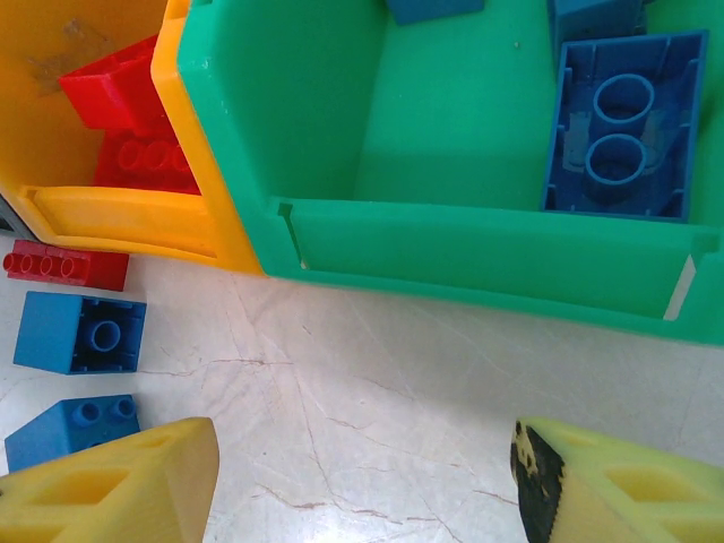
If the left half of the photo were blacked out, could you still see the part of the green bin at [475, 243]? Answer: yes
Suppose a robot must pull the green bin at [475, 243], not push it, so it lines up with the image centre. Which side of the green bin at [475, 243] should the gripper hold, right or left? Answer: left
